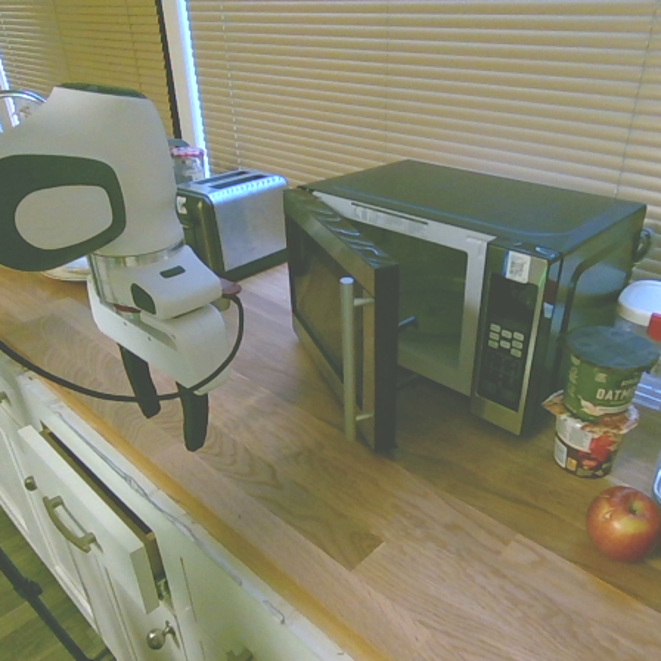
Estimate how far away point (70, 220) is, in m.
0.43
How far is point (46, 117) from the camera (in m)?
0.43
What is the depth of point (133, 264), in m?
0.51
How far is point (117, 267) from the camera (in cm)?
50.4
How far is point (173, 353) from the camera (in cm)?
53.4
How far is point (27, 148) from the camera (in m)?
0.41
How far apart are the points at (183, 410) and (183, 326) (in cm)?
11.7
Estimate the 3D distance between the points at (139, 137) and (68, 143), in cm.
5.4
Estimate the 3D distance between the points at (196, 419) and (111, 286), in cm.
15.8
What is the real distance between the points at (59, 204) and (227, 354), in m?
0.18
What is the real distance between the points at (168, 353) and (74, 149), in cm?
18.7
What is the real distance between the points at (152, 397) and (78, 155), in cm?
30.1
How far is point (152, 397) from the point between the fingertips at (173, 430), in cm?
4.6
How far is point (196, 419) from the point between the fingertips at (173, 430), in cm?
6.8
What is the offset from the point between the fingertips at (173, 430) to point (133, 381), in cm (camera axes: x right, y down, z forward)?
-4.2, -5.4, -0.4
